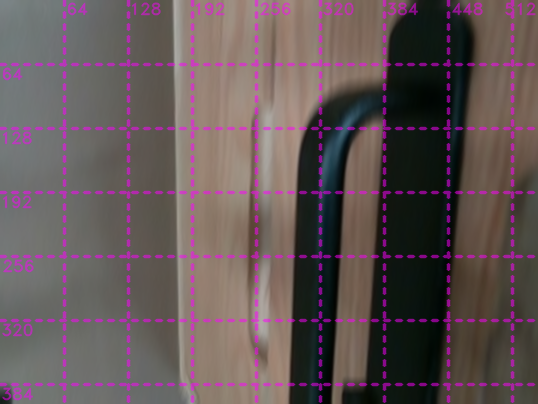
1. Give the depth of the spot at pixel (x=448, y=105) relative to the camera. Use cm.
14 centimetres.
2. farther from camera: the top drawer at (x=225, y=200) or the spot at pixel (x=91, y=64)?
The spot at pixel (x=91, y=64).
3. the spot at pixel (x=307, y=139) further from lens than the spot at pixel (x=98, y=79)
Nope.
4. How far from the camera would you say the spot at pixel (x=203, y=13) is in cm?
32 centimetres.
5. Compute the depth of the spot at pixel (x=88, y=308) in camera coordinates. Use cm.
40 centimetres.
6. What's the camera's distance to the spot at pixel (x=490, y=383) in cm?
14 centimetres.
